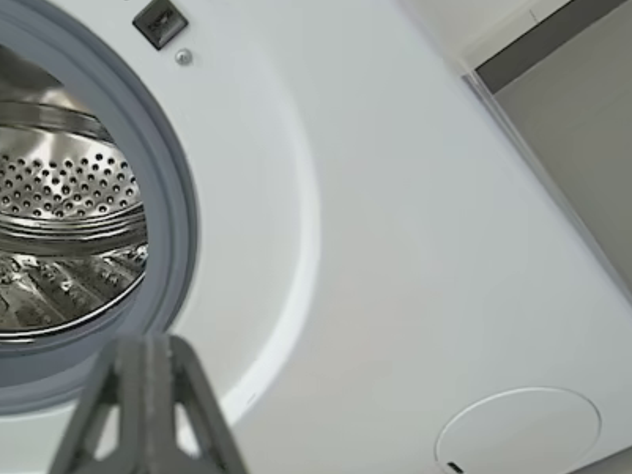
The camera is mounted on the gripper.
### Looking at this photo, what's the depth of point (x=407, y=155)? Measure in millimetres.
462 millimetres

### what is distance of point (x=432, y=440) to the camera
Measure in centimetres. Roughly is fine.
60 centimetres

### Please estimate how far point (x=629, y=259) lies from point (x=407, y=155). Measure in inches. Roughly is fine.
16 inches

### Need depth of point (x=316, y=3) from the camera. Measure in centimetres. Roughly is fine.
41 centimetres

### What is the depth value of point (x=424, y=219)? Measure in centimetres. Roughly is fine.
49 centimetres

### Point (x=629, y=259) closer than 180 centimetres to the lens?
Yes

